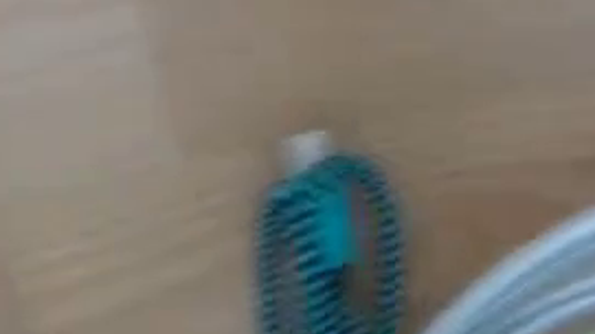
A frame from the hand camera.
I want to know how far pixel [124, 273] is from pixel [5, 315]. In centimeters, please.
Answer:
3
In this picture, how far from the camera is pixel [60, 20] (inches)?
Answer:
5
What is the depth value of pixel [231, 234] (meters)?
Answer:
0.13
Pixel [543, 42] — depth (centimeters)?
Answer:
12
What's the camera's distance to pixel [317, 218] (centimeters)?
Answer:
13
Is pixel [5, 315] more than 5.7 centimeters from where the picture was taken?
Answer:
Yes.
